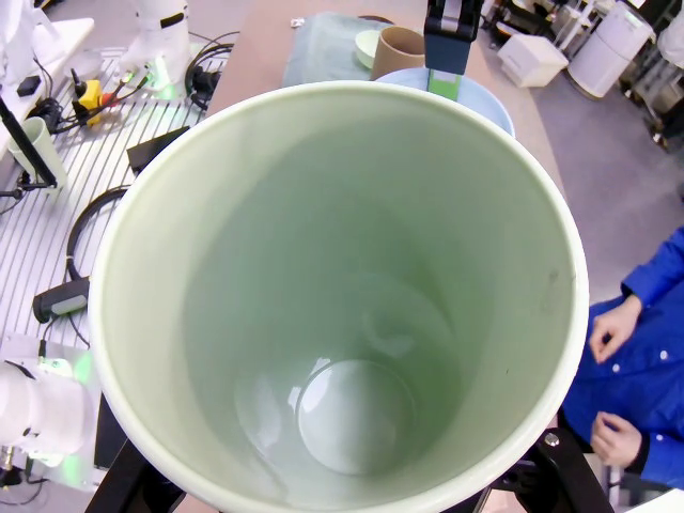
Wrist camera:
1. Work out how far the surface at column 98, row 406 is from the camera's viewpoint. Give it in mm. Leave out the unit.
508
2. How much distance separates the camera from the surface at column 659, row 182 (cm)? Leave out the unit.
233.8
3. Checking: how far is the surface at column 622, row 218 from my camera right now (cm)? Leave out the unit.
201.4
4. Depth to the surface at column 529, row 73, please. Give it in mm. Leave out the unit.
2153
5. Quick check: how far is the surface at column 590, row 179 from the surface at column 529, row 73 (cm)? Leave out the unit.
80.2
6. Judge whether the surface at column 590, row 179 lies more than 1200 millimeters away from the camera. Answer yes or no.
yes
